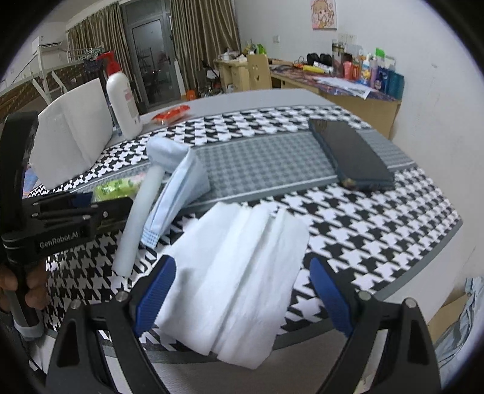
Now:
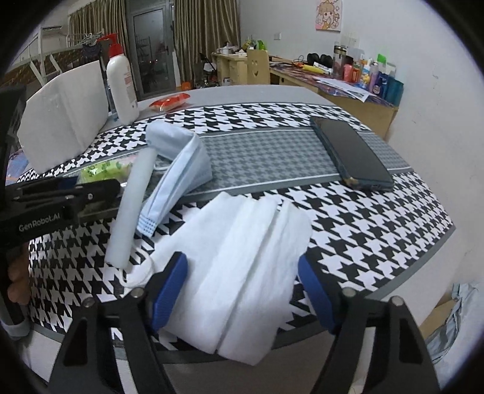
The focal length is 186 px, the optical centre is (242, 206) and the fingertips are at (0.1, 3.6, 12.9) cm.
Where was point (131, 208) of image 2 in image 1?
[136, 222]
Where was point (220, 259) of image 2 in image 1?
[215, 267]
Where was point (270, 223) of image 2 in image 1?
[263, 231]
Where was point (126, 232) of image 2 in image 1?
[131, 244]
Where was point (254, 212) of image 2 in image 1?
[248, 221]
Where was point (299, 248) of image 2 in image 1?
[297, 254]
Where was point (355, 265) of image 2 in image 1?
[352, 269]
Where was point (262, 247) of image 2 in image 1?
[255, 255]
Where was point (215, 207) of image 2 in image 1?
[211, 217]
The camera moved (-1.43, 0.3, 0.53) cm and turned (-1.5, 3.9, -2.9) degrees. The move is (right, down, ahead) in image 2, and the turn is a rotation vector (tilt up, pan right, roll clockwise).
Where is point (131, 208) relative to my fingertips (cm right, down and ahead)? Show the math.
In image 1: (136, 222)
Lens distortion: too large to triangulate
Estimated depth ≈ 12.7 cm
Right of the camera ≈ -8.6 cm
Down from the camera ≈ 0.1 cm
Offset = (right, down, depth) − fingertips = (-8.6, 0.1, 12.7) − (0.1, 3.6, 12.9) = (-8.7, -3.5, -0.2) cm
Between the fingers? no
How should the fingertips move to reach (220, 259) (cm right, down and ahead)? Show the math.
In image 1: (215, 267)
Lens distortion: small
Corrected for the turn = (215, 267) rotated by (1.5, -3.9, 2.9) degrees = (199, 261)
Disparity in x = 199 − 220 = -21 px
Pixels from centre = 199 − 242 = -43 px
Depth = (focal length × move right − pixels from centre × move ahead) ÷ disparity = (186 × (-1.43) − (-43) × 0.53) ÷ (-21) = (-265.98 − (-22.79)) ÷ (-21) = -243.19 ÷ (-21) = 11.6 cm
Right of the camera = (x − centre x) × depth ÷ focal length = (220 − 242) × 11.6 ÷ 186 = -1.4 cm
Down from the camera = (y − centre y) × depth ÷ focal length = (259 − 206) × 11.6 ÷ 186 = 3.3 cm
Offset = (right, down, depth) − fingertips = (-1.4, 3.3, 11.6) − (0.1, 3.6, 12.9) = (-1.5, -0.3, -1.3) cm
Between the fingers? yes
